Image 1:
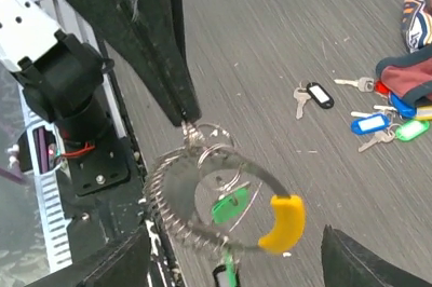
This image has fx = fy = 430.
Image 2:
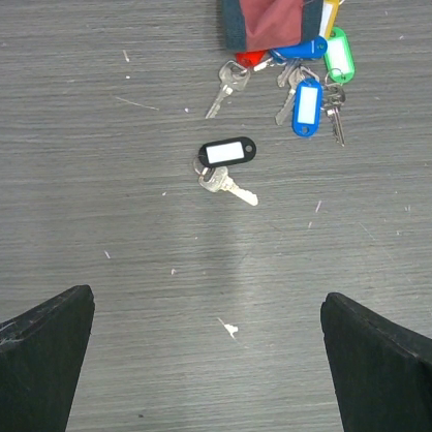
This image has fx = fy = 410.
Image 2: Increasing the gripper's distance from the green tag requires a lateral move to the left.
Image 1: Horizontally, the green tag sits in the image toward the right.
